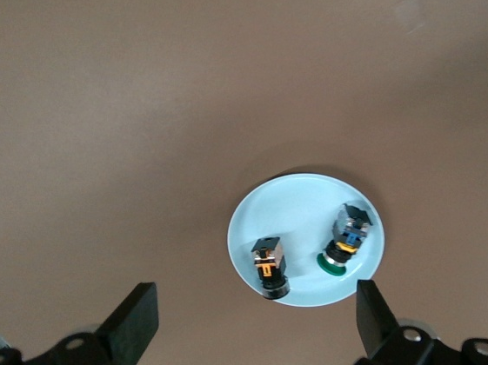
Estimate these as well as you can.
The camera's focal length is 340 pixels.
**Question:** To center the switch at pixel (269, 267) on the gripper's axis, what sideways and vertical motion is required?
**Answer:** left: 0.3 cm, down: 8.0 cm

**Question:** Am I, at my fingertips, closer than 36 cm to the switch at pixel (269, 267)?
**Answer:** yes

